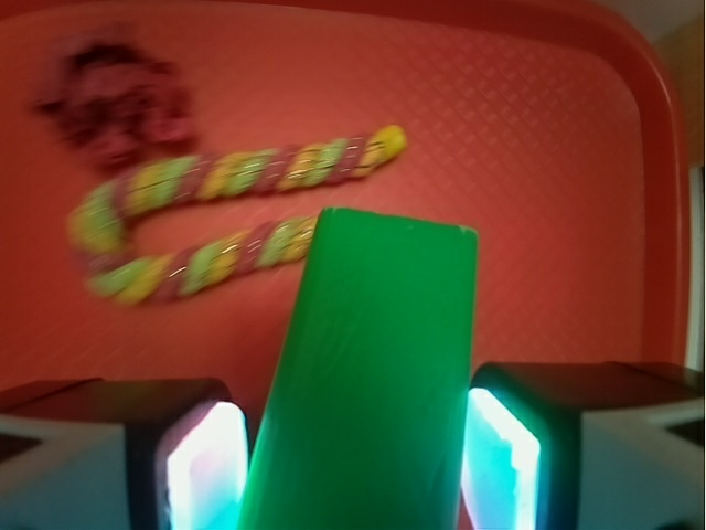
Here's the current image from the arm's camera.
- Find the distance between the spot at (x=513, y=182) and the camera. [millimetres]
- 168 mm.
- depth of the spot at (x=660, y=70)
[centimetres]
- Roughly 16.2 cm from the viewpoint.
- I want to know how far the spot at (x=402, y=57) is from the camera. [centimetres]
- Maybe 16.1 cm.
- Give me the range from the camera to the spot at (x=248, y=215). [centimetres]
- It's about 15.2 cm away.
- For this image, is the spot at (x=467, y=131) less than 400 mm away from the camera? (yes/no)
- Yes
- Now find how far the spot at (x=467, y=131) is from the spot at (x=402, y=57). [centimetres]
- Roughly 4.5 cm in a straight line.
